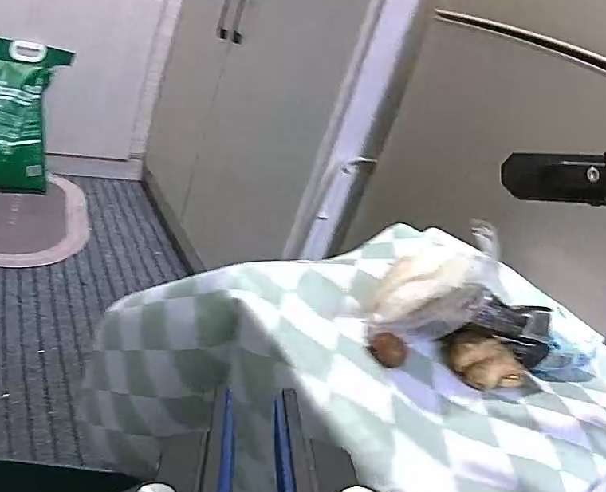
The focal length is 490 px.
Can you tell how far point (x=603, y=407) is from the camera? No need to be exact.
25 cm
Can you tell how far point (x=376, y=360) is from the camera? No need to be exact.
23 cm
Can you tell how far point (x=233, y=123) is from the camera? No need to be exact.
96 cm
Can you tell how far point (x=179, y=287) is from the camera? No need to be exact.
28 cm
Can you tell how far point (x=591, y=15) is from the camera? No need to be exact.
41 cm
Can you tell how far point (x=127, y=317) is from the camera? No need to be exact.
31 cm
